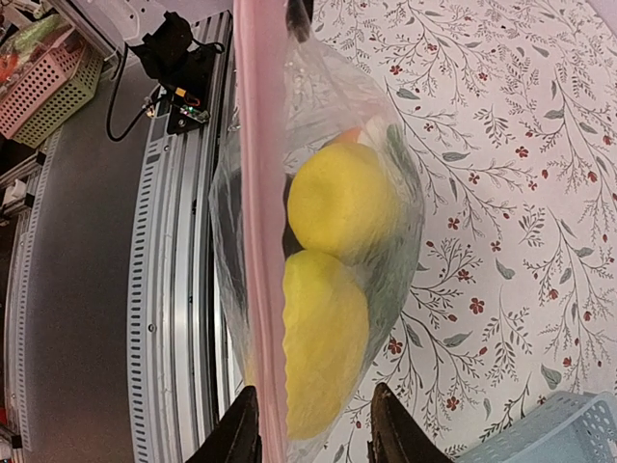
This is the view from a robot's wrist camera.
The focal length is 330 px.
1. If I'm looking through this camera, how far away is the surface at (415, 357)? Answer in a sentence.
The z-distance from the camera to the surface at (415, 357) is 0.308 m.
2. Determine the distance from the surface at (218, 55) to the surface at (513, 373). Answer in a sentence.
Taking depth into account, the surface at (218, 55) and the surface at (513, 373) are 0.652 m apart.
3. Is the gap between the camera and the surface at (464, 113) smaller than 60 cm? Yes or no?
Yes
